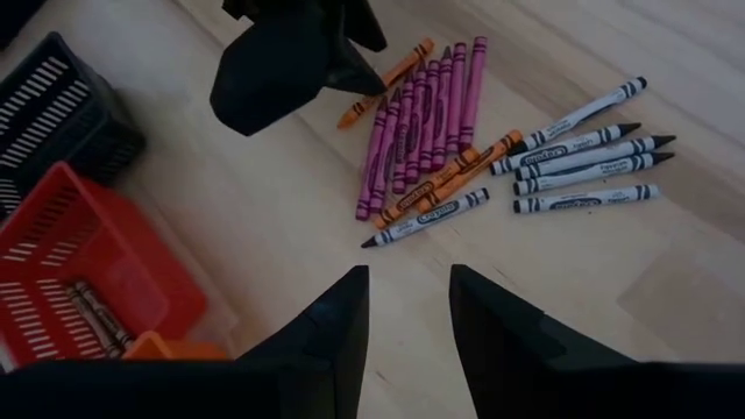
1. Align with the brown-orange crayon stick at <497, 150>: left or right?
Right.
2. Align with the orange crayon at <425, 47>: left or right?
Right.
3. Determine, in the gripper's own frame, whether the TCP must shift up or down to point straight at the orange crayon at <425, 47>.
Up.
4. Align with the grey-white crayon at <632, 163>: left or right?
Right.
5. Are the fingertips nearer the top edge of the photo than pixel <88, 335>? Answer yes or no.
Yes.
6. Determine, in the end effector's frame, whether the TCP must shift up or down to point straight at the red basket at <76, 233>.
Down.
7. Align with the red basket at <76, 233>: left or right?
Left.
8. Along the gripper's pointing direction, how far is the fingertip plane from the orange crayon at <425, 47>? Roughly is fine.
21 cm.
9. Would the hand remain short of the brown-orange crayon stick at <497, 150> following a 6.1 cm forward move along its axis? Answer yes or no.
Yes.
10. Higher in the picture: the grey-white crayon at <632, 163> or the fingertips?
The grey-white crayon at <632, 163>.
